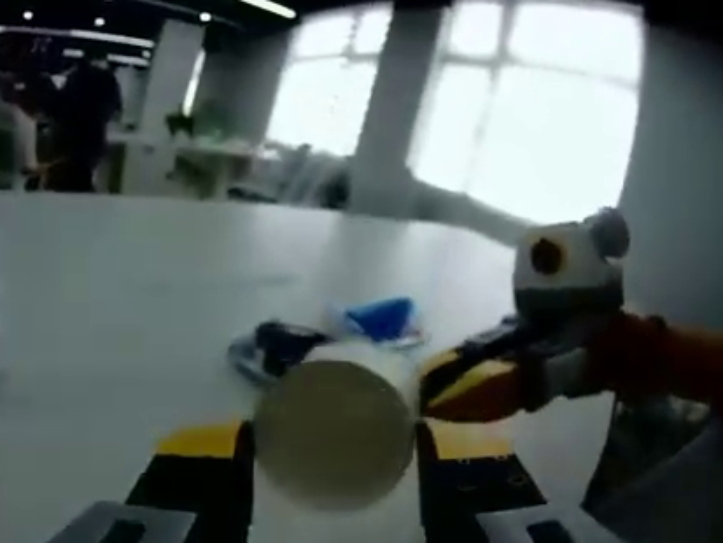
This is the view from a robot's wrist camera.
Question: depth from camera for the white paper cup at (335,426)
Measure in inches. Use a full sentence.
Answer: The camera sees the white paper cup at (335,426) at a depth of 4.3 inches.

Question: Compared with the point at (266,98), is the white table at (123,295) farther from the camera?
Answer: no

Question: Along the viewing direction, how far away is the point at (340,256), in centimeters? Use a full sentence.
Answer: Seen from the camera, the point at (340,256) lies at a depth of 88.9 centimeters.

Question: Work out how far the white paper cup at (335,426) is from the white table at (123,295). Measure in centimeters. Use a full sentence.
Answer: The distance of the white paper cup at (335,426) from the white table at (123,295) is about 44.3 centimeters.

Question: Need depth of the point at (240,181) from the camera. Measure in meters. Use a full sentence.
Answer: The point at (240,181) lies at roughly 3.191 meters from the camera.

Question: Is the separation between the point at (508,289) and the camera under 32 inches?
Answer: no

